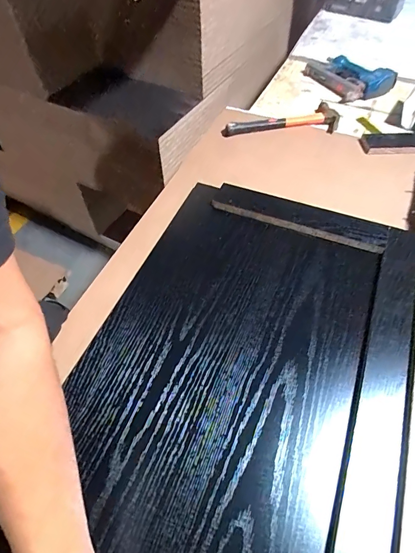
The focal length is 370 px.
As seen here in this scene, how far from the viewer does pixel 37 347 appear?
252mm

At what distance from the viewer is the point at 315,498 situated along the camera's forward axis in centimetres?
39.5

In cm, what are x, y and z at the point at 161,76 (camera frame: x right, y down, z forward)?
(-14.4, -62.4, 115.4)

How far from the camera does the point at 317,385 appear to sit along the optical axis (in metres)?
0.46

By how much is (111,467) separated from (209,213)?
43.0 cm

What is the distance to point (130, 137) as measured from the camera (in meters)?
1.05

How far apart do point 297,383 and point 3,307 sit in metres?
0.35

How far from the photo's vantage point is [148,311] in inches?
20.93

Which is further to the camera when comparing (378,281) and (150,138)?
(150,138)

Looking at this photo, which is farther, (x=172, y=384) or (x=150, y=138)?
(x=150, y=138)

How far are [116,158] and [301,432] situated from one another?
94.8 centimetres

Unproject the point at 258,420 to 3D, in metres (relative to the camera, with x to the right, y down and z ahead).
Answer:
(0.061, 0.171, 0.442)

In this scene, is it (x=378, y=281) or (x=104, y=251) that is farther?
(x=104, y=251)

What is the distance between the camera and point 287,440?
426 mm

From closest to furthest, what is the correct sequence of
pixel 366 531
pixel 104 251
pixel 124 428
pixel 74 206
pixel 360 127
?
pixel 366 531
pixel 124 428
pixel 360 127
pixel 74 206
pixel 104 251

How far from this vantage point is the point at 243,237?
627mm

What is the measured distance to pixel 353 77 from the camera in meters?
0.77

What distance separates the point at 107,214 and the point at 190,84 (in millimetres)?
580

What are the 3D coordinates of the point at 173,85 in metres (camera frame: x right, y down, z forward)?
(-0.101, -0.574, 1.112)

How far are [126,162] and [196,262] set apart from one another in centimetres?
63.8

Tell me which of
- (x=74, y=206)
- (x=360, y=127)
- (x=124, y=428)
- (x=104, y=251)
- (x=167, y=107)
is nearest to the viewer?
(x=124, y=428)

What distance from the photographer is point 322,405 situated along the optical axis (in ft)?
1.48

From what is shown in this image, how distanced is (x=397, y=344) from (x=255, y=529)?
27.6 centimetres
